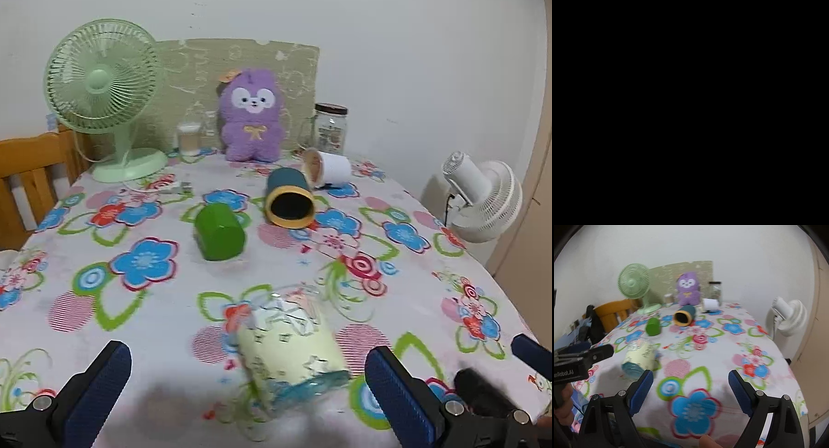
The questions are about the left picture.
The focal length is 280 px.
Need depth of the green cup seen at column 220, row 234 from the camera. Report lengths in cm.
29.6 centimeters.
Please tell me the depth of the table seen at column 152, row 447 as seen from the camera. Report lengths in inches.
5.2 inches.
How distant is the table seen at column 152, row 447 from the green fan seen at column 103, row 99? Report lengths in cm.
48.6 centimeters.
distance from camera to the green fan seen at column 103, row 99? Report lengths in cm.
37.7 centimeters.
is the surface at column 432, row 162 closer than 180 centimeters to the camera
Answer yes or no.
Yes.
